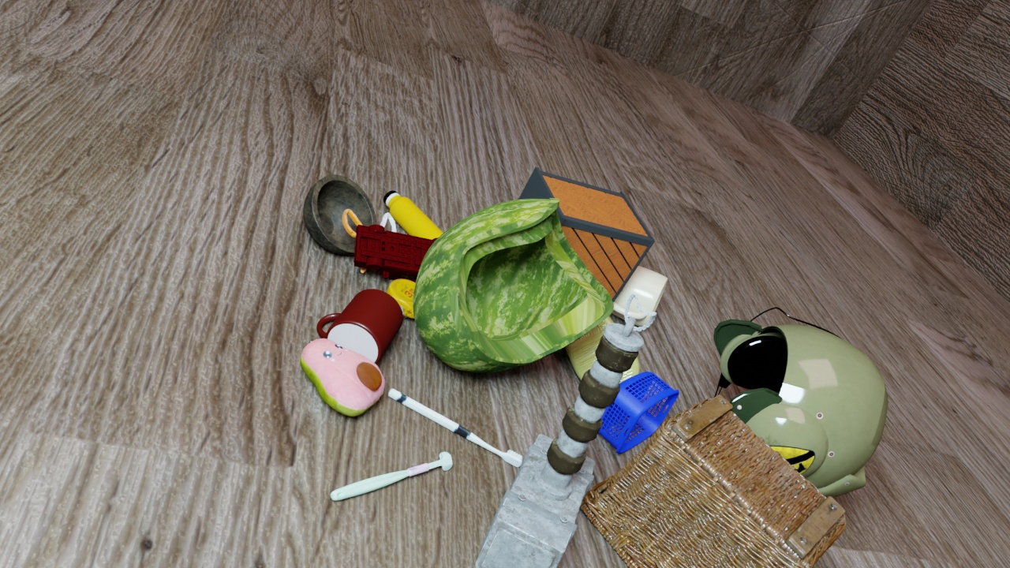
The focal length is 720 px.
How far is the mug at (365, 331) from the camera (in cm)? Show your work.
Endpoints: (321, 318), (387, 349)
Actual size: about 9.4 cm
Size in pixels = sqrt((387 - 321)^2 + (349 - 318)^2) = 73 px
Depth = focal length * actual size / size in pixels = 720 * 9.4 / 73 = 92.7 cm
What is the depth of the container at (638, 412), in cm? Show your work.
Endpoints: (660, 378), (613, 446)
Actual size: about 11.6 cm
Size in pixels = sqrt((660 - 613)^2 + (446 - 378)^2) = 83 px
Depth = focal length * actual size / size in pixels = 720 * 11.6 / 83 = 100.6 cm
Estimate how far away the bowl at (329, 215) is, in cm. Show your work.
Endpoints: (315, 182), (375, 222)
Actual size: about 10.8 cm
Size in pixels = sqrt((375 - 315)^2 + (222 - 182)^2) = 72 px
Depth = focal length * actual size / size in pixels = 720 * 10.8 / 72 = 108.0 cm
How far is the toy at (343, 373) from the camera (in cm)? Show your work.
Endpoints: (302, 350), (377, 401)
Actual size: about 10.7 cm
Size in pixels = sqrt((377 - 302)^2 + (401 - 350)^2) = 91 px
Depth = focal length * actual size / size in pixels = 720 * 10.7 / 91 = 84.7 cm
